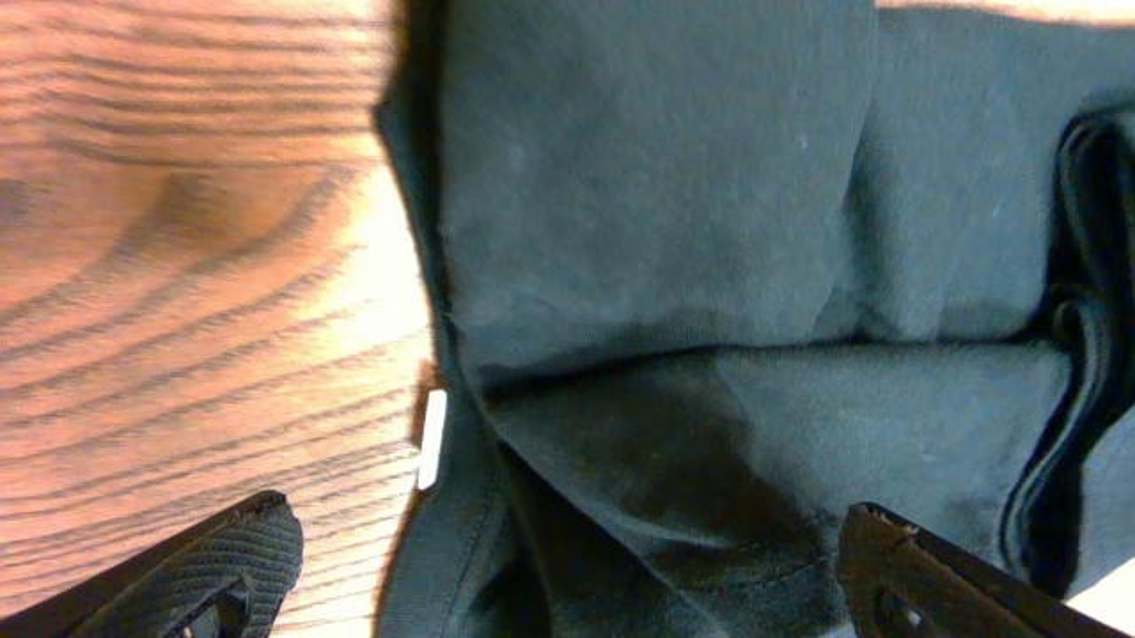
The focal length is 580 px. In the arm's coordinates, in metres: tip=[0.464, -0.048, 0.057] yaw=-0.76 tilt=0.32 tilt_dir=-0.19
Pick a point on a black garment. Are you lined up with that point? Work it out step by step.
Black garment: pixel (671, 334)
Going straight down, the gripper lands at: (511, 402)
Error right in the image ≈ 0.037 m
Error up in the image ≈ 0.017 m
Image right, in the arm's axes = (cos(yaw), sin(yaw)) = (cos(-0.76), sin(-0.76)) = (0.725, -0.689)
Image up, in the arm's axes = (-sin(yaw), cos(yaw)) = (0.689, 0.725)
Move = error right * image right + error up * image up = 0.037 * (0.725, -0.689) + 0.017 * (0.689, 0.725) = (0.039, -0.013) m
Goal = tip + move = (0.464, -0.048) + (0.039, -0.013) = (0.503, -0.061) m
Length of the move = sqrt(0.039^2 + (-0.013)^2) = 0.041 m
Lined up (within 0.02 m)? 0.041 >= 0.02, so no
